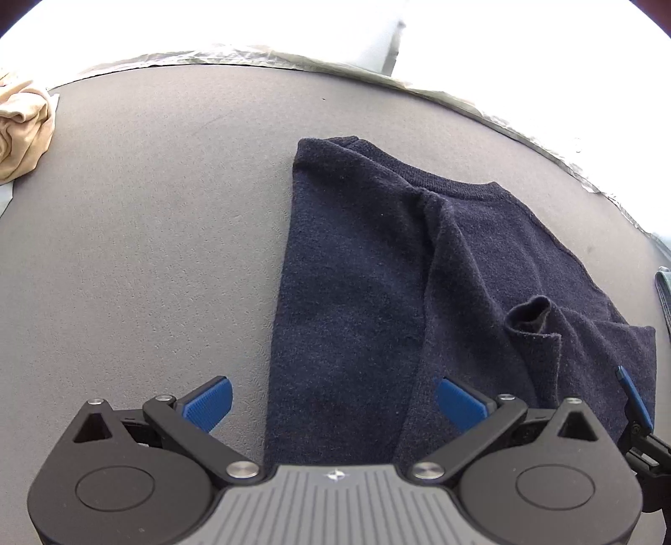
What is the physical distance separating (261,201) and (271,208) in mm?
11

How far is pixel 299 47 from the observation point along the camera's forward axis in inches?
13.49

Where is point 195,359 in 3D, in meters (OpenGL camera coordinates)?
(-0.093, -0.036, -0.194)

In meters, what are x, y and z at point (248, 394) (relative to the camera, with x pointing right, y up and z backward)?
(-0.055, -0.057, -0.193)

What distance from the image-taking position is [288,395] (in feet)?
0.621

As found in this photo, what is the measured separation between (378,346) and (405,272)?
6.5 cm

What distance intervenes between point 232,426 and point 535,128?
1.940 ft

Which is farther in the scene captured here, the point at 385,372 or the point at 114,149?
the point at 114,149

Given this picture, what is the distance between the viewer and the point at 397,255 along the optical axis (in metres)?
0.242

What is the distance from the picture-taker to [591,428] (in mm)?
66

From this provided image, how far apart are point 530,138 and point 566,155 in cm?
9.0

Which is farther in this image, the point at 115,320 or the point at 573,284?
the point at 573,284

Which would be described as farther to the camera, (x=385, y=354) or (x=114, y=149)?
(x=114, y=149)

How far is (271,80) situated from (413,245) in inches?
12.39

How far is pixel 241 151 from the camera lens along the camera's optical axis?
0.903 ft

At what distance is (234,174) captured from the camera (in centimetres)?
26.2

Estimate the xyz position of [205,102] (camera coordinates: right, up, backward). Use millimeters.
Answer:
(-157, 249, -302)

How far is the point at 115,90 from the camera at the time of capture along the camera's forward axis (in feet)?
0.985

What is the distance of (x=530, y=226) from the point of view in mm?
299

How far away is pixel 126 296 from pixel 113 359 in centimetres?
5.0

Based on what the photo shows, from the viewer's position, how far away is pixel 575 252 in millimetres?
323
